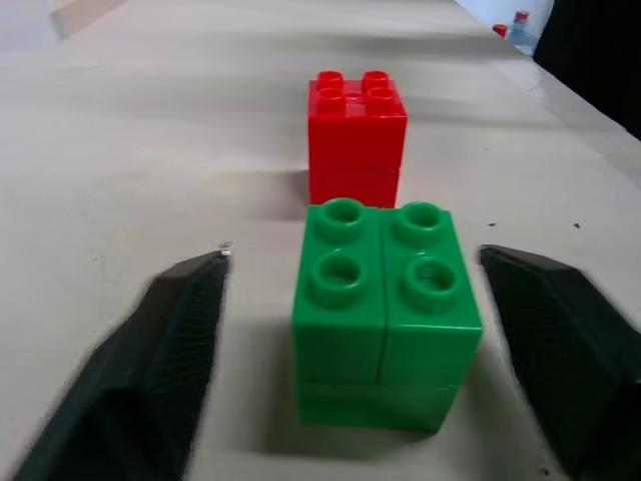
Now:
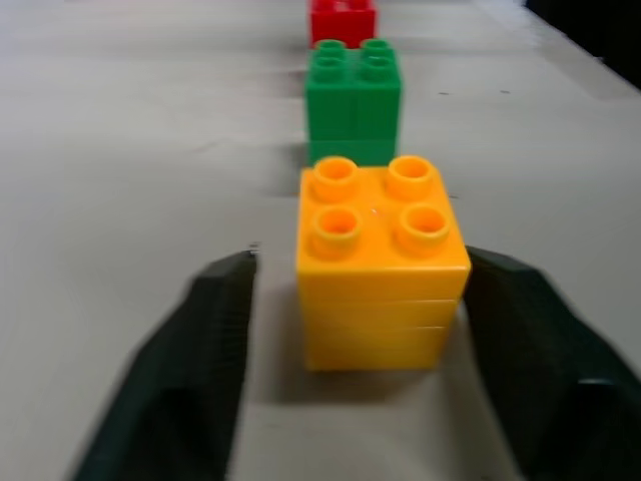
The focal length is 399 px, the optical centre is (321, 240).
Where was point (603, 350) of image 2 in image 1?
on the gripper
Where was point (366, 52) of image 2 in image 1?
moved
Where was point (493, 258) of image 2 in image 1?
on the gripper
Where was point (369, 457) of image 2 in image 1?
out of view
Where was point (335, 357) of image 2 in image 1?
moved
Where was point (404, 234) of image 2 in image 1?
moved
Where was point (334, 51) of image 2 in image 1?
moved
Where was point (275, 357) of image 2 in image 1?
moved
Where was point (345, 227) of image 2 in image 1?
moved
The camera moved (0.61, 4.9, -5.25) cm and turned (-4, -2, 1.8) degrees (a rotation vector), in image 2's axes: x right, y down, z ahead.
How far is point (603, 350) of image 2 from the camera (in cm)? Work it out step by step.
Same point in image 1: it moves with the camera, so can't triangulate
Depth ≈ 6.5 cm
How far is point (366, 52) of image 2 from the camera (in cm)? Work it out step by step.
Same point in image 1: it moved, so can't triangulate
Depth ≈ 13.2 cm
